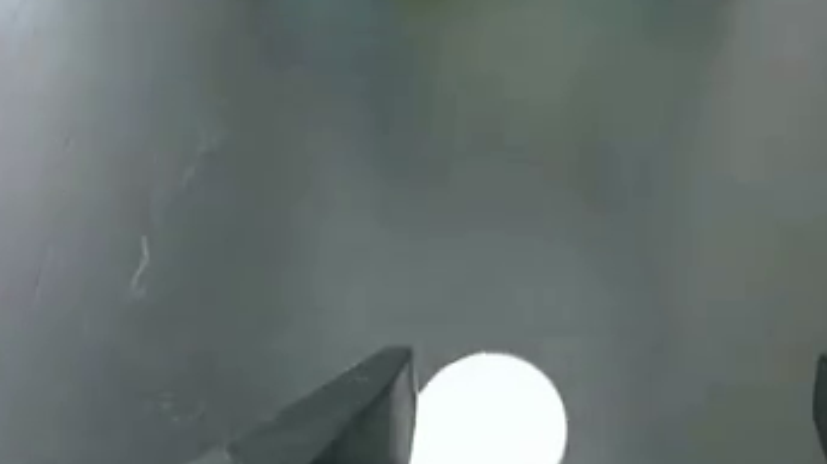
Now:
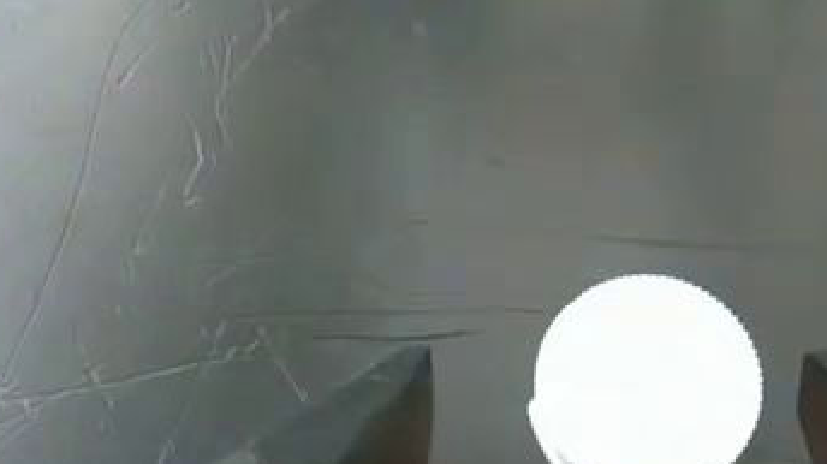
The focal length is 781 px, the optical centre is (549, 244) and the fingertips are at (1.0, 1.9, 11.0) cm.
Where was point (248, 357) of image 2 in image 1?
[193, 423]
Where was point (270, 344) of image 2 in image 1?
[211, 414]
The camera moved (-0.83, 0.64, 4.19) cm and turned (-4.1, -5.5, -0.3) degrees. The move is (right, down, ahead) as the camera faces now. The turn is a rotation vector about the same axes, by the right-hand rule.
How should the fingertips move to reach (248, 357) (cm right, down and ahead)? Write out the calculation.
Same point in image 1: (193, 423)
Lens distortion: small, but the parallax is too slight for a reliable depth
Depth by eye ≈ 16.2 cm
Right of the camera = (x - centre x) × depth / focal length = (248 - 549) × 16.2 / 781 = -6.2 cm
Down from the camera = (y - centre y) × depth / focal length = (357 - 244) × 16.2 / 781 = 2.3 cm
From the fingertips = (right, down, depth) - fingertips = (-6.2, 2.3, 16.2) - (1.0, 1.9, 11.0) = (-7.2, 0.4, 5.2) cm
If I closed now, would that point be between the fingertips? no
